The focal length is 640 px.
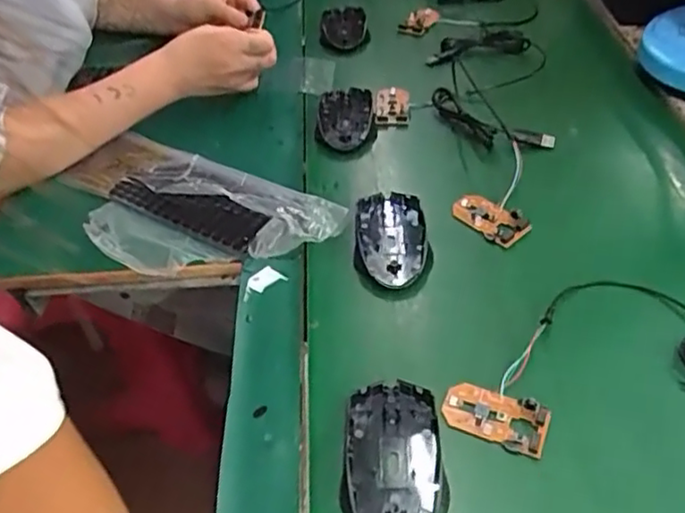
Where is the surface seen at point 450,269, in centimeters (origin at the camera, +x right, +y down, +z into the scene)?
(9.2, 1.1, 54.6)

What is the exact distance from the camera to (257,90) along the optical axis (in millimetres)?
752

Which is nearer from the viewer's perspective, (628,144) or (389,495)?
(389,495)

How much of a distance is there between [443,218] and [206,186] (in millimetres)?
227

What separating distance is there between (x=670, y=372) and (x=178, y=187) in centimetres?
44.8

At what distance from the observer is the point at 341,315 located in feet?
1.688

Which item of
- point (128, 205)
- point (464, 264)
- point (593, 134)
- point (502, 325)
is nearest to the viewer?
point (502, 325)

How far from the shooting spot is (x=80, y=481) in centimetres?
37.6

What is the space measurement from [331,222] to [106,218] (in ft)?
0.683

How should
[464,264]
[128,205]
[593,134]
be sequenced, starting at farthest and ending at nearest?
[593,134] → [128,205] → [464,264]

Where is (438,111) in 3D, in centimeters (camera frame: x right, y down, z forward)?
(10.7, -16.2, 70.9)

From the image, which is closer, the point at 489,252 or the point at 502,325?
the point at 502,325

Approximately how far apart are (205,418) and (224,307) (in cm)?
67.2

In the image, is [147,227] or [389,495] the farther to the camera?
[147,227]

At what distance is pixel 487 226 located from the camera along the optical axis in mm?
574

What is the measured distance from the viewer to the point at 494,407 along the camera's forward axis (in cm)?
44.5

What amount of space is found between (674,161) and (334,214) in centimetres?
35.0

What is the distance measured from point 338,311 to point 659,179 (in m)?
0.357

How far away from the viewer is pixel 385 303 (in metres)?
0.526

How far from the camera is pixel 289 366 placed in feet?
1.590

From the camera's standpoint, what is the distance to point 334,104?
726 millimetres

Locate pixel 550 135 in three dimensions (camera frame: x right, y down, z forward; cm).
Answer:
(21.3, -12.4, 65.1)

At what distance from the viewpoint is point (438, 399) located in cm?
45.5
